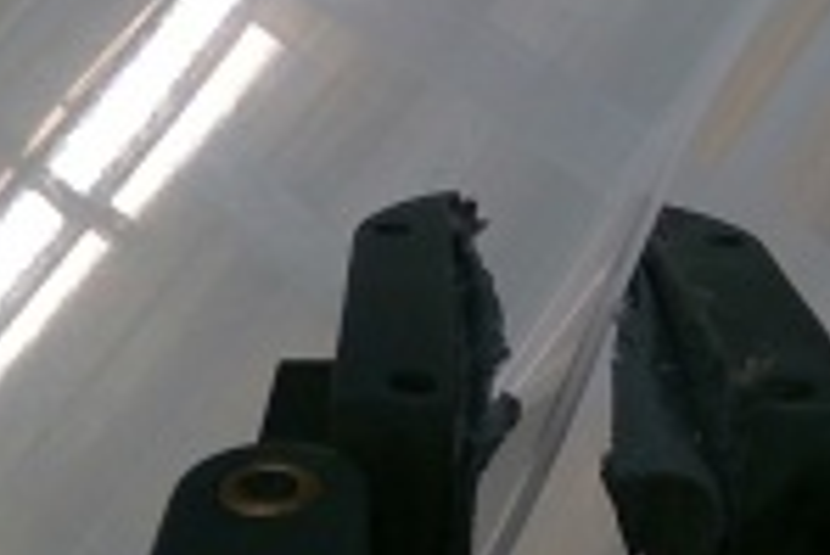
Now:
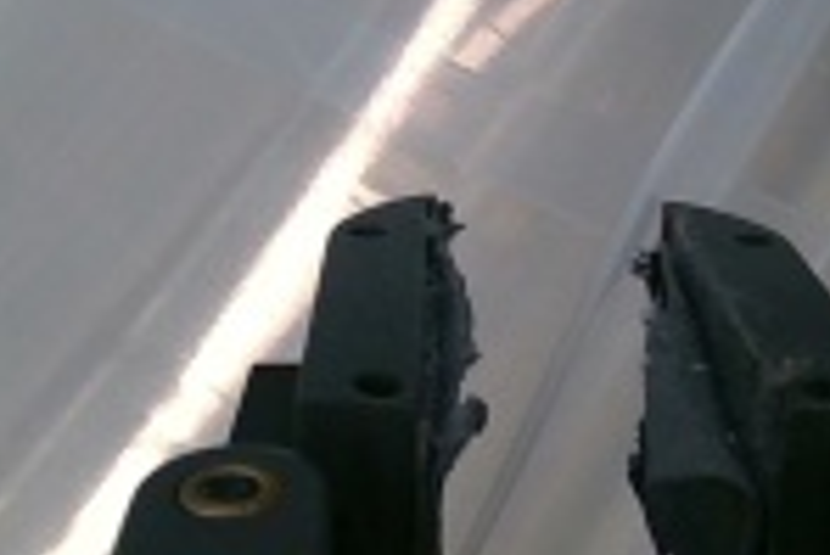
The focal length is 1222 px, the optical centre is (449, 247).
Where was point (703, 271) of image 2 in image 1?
on the gripper
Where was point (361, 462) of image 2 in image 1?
on the gripper
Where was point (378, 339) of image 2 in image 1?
on the gripper
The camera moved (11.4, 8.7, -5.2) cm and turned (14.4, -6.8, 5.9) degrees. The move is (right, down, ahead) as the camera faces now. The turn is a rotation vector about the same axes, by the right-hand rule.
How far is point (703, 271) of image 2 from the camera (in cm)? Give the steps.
In image 1: it moves with the camera, so can't triangulate
Estimated depth: about 9.5 cm
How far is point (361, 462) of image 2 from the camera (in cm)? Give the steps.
In image 1: it moves with the camera, so can't triangulate
Estimated depth: about 7.9 cm
